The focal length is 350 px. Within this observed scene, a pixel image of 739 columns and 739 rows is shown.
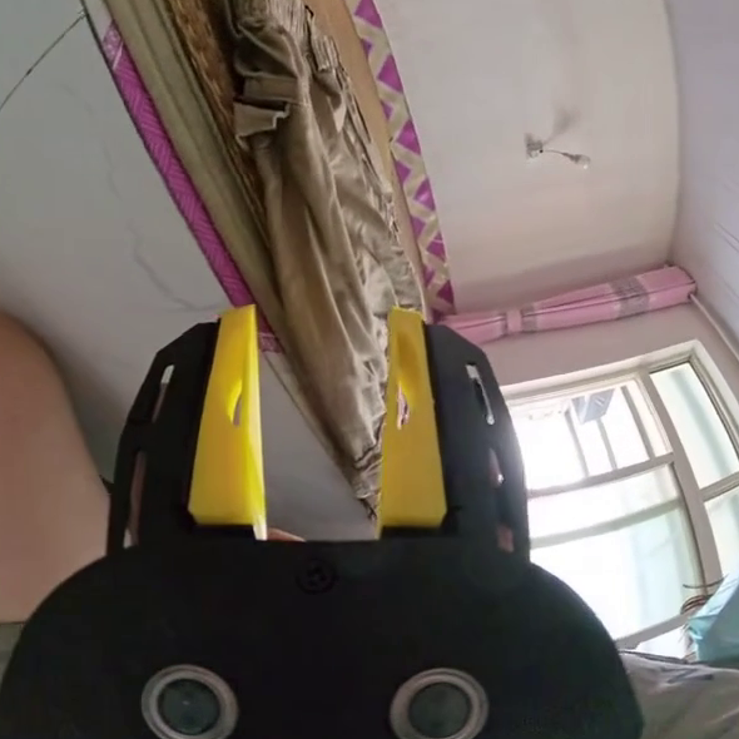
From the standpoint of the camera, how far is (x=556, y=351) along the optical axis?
3519 millimetres

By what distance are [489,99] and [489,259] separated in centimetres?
169.0

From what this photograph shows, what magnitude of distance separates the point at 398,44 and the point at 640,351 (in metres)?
3.729

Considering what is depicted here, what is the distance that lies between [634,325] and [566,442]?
5.046ft

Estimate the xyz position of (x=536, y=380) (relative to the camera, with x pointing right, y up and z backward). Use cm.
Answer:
(170.3, -15.1, -342.5)

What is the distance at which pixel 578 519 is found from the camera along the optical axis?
2.745m

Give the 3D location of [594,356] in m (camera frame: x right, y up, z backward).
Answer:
(2.372, 0.053, -3.344)

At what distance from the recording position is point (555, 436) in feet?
10.725

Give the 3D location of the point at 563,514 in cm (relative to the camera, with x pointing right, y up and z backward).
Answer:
(172.2, -132.6, -281.0)

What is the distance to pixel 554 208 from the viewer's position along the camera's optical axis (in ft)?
10.135

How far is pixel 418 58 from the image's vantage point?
210.1 cm

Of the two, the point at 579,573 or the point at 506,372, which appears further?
the point at 506,372

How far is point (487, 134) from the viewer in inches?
101.92

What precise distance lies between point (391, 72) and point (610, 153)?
7.369 ft

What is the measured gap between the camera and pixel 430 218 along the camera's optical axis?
3.271 metres

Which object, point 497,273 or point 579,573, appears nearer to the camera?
point 579,573

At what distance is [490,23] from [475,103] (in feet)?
2.349

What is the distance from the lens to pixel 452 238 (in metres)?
3.468

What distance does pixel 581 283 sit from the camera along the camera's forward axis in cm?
375.4

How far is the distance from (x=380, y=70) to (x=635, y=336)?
12.009 feet

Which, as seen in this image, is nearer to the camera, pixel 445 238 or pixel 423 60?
pixel 423 60
